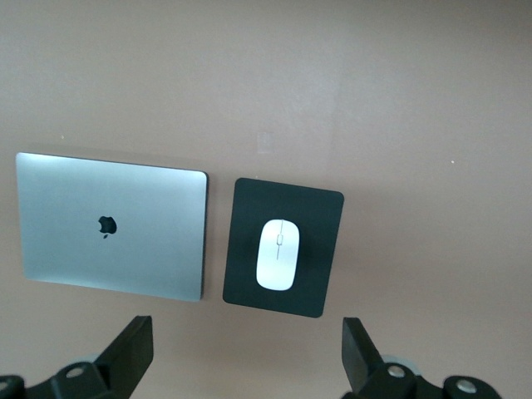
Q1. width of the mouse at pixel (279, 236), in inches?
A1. 2.2

